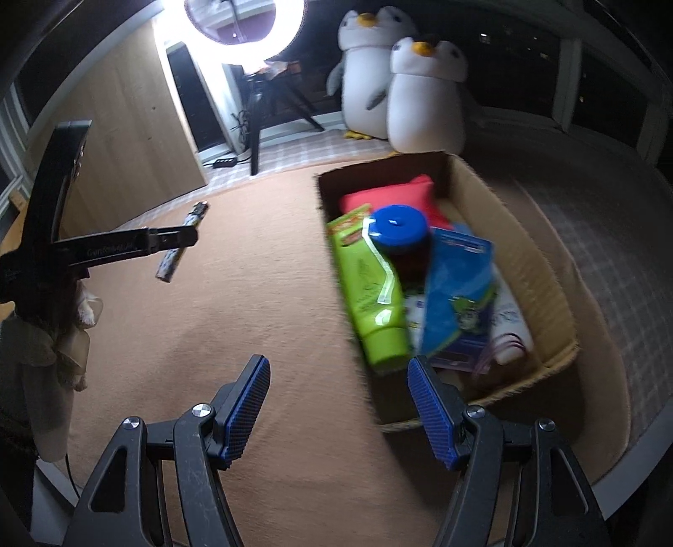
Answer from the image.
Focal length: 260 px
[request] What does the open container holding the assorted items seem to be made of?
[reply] Brown cardboard
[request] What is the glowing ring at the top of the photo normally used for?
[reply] Lighting photos or videos
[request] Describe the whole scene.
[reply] An open box filled with colourful packaged items, including a green tube and a jar with a blue lid, sits on a brown surface in front of a robot gripper. Behind it are two penguin plush toys and a bright ring light on a tripod, with dark windows around the edge of the room. Another dark mechanical arm or gripper reaches in from the left.
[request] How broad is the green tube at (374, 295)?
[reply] Just about 4.5 centimetres.
